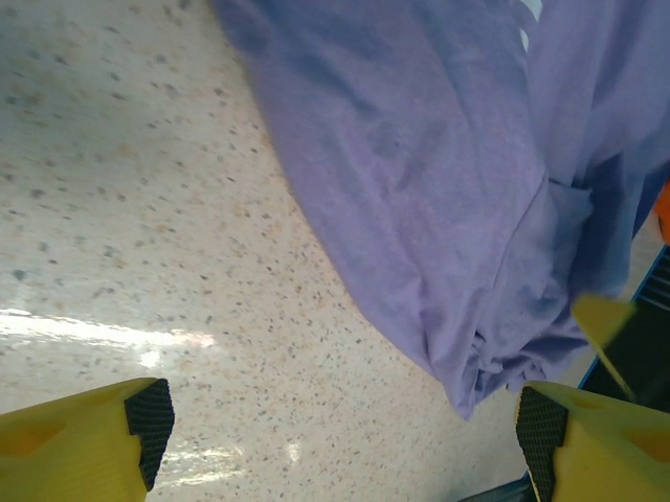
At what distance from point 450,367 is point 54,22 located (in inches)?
11.00

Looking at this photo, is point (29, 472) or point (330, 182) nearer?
point (29, 472)

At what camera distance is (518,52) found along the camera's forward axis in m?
0.198

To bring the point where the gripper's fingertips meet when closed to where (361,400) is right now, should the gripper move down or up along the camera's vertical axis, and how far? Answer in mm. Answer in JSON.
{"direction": "down", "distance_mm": 70}

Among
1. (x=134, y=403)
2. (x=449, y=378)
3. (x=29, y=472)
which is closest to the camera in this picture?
(x=29, y=472)

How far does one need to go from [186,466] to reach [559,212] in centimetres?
30.8

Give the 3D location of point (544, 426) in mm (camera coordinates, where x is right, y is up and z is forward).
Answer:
(42, -35, 81)

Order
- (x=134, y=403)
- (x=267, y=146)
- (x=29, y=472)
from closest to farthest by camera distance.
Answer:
(x=29, y=472) < (x=134, y=403) < (x=267, y=146)

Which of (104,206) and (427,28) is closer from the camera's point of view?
(104,206)

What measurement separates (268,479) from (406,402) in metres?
0.121

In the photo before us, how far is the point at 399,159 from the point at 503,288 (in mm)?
158

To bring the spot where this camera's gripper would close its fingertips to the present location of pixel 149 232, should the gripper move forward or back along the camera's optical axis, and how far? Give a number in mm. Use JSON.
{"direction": "forward", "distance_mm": 59}

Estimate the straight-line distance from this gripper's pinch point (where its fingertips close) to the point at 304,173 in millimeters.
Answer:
105

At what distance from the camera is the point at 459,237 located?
22.6 centimetres

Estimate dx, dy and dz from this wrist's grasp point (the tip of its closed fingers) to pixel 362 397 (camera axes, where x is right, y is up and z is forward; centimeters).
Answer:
(1.8, -6.8, 18.9)

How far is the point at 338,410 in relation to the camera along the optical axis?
27.1 cm

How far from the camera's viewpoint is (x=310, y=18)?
14.7cm

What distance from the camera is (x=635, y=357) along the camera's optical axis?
0.772 feet

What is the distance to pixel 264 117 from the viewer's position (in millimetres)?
158

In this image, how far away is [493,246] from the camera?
24.2 centimetres

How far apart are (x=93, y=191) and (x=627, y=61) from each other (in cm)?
32.7

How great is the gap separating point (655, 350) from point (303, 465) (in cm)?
22.7

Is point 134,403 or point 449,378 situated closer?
point 134,403

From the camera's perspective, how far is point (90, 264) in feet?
0.475

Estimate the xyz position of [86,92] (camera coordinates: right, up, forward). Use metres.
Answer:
(-0.077, 0.049, 0.124)

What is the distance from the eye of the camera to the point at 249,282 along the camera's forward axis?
188mm

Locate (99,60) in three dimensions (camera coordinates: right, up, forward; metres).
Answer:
(-0.072, 0.058, 0.123)
